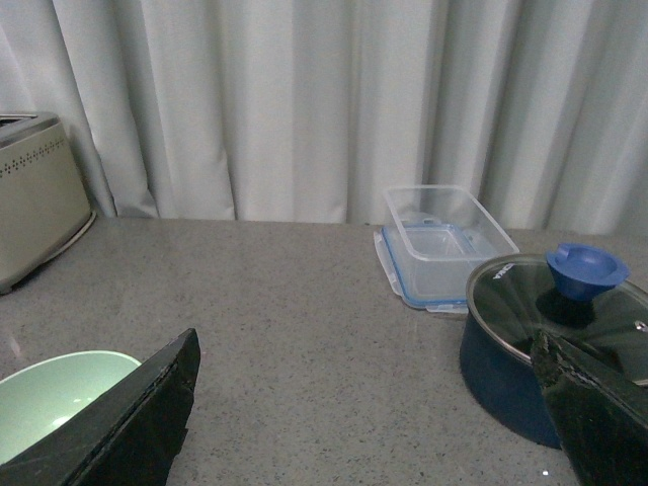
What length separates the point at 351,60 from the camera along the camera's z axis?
22.54 inches

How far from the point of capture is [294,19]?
1.706 ft

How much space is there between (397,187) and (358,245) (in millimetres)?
117

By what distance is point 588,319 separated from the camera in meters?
0.335

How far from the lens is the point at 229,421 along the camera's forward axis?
356 mm

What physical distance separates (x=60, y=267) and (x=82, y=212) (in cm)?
12.5

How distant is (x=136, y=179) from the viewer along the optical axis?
653 millimetres

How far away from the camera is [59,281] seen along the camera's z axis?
0.544m

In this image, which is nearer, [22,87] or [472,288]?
[472,288]

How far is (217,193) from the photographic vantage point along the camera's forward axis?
0.660 meters

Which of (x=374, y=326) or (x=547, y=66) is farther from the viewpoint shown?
(x=547, y=66)

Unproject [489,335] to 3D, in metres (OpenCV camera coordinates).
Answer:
(0.133, 0.071, 0.324)

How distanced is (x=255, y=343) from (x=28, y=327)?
0.274 metres

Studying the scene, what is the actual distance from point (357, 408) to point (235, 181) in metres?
0.427

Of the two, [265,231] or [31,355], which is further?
[265,231]

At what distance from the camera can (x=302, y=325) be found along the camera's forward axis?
463 mm

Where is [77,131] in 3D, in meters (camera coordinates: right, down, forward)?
(-0.381, -0.181, 0.617)
